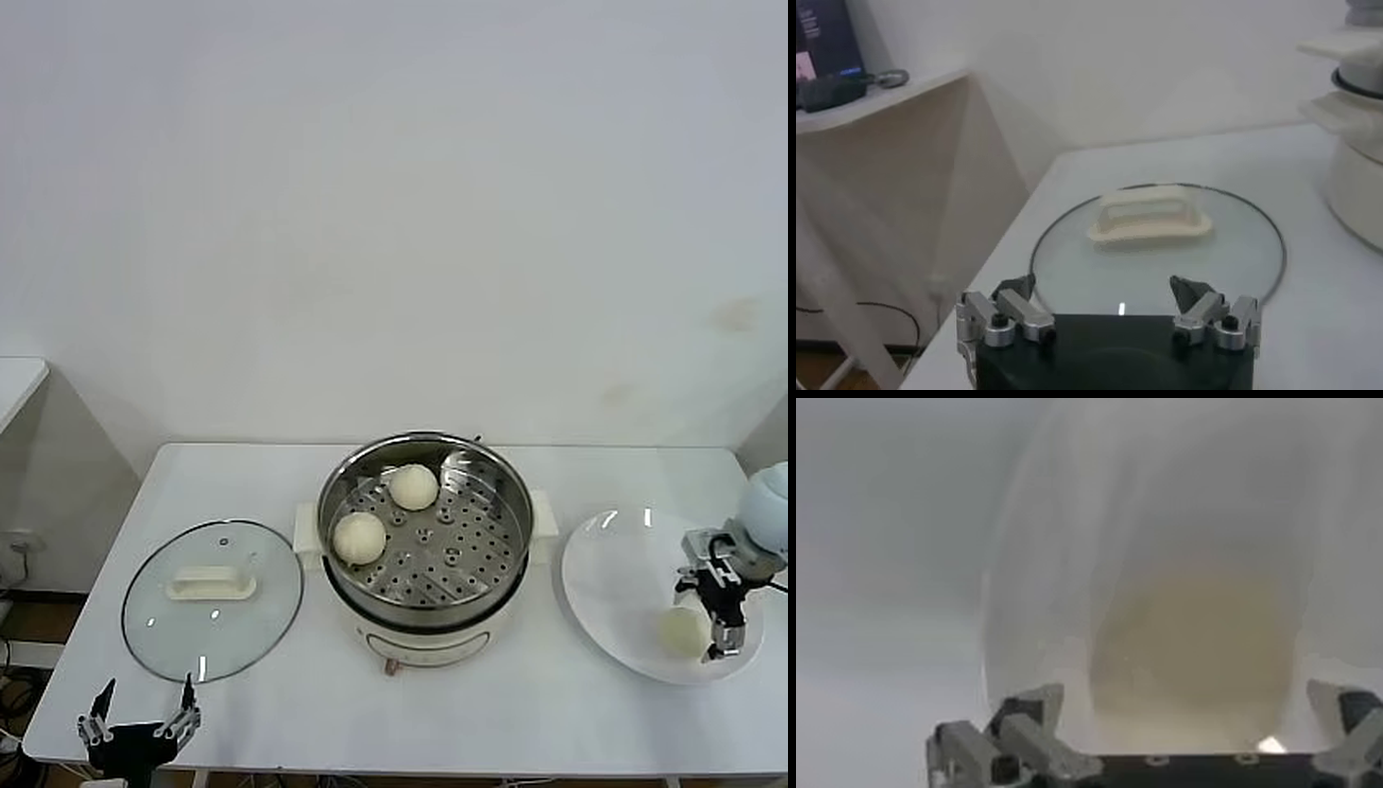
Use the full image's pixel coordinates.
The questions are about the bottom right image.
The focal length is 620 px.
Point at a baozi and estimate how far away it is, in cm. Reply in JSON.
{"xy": [1192, 638], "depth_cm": 25.0}
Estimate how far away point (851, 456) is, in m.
0.255
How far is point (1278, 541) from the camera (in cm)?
24.7
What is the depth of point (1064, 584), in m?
0.243
